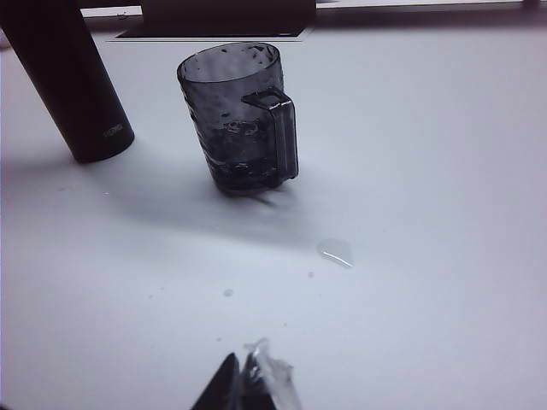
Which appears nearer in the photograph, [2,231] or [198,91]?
[198,91]

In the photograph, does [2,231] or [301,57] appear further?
[301,57]

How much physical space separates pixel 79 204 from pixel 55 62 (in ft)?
0.406

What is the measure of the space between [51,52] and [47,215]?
138mm

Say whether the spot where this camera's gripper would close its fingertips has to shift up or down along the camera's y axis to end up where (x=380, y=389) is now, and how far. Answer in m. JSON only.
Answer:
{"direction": "down", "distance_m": 0.053}

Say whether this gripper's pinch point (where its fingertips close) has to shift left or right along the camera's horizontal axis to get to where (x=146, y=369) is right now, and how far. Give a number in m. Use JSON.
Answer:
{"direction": "left", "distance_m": 0.064}

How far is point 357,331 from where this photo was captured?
21.4cm

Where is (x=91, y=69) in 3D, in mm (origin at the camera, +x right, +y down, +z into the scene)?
(-170, -122, 355)

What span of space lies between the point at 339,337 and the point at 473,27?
50.0cm

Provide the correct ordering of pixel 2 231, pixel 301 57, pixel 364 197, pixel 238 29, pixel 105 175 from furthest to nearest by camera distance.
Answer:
pixel 238 29 → pixel 301 57 → pixel 105 175 → pixel 2 231 → pixel 364 197

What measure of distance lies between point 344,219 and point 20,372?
22.3 centimetres

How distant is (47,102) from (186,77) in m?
0.161

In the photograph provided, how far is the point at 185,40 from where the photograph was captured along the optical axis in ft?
2.177

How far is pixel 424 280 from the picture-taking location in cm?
23.3

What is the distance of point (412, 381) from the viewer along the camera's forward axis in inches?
7.51

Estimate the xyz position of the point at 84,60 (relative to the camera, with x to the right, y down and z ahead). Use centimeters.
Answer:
(-17.2, -12.7, 34.7)

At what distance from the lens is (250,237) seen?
11.08 inches

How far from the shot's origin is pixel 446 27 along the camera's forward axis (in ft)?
1.771

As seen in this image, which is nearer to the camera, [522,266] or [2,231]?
[522,266]

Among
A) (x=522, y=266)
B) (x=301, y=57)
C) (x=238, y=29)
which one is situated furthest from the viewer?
(x=238, y=29)

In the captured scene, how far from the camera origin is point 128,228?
0.308m

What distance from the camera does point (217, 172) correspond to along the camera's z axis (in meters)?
0.317

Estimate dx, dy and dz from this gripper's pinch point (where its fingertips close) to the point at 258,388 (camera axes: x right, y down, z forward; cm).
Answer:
(0.5, 0.2, -1.3)

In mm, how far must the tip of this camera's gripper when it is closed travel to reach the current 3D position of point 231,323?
139

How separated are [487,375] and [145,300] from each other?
19.8 centimetres

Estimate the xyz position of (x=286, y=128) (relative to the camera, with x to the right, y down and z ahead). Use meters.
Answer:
(0.006, -0.052, 0.267)

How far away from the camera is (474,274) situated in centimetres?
23.1
